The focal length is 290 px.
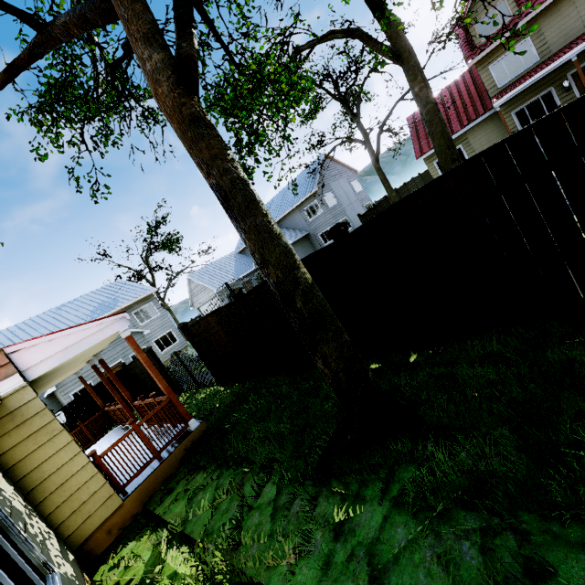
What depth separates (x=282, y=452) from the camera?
460 cm

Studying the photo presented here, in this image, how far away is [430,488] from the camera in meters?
2.78

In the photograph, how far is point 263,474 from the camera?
4395 mm

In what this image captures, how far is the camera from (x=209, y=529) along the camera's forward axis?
13.1 feet

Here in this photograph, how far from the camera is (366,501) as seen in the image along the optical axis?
3.04 metres

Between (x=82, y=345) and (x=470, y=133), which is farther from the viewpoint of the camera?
(x=470, y=133)

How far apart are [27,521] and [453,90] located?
2874 centimetres

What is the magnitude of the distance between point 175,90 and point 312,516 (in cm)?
506

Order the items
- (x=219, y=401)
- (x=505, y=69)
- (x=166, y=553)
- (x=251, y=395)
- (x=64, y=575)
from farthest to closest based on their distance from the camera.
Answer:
(x=505, y=69) → (x=219, y=401) → (x=251, y=395) → (x=166, y=553) → (x=64, y=575)

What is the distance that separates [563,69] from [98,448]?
93.8 ft

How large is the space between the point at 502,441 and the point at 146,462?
6328 mm

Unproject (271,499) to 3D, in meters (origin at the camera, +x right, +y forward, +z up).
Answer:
(-0.27, 3.84, -2.72)

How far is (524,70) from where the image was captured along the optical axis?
16.7 m

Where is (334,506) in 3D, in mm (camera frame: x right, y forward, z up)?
(456, 3205, -2349)

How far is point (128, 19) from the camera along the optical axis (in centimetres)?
334

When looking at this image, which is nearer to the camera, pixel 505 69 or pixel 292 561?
pixel 292 561

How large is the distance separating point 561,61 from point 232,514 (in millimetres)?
22872

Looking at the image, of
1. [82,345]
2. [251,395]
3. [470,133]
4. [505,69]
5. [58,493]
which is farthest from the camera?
[470,133]

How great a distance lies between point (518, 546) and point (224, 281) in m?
32.2

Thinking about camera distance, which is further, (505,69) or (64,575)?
(505,69)

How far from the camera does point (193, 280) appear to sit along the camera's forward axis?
3272 centimetres

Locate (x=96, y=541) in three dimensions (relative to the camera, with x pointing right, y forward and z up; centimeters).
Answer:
(-342, 510, -434)

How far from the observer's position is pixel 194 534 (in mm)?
4086
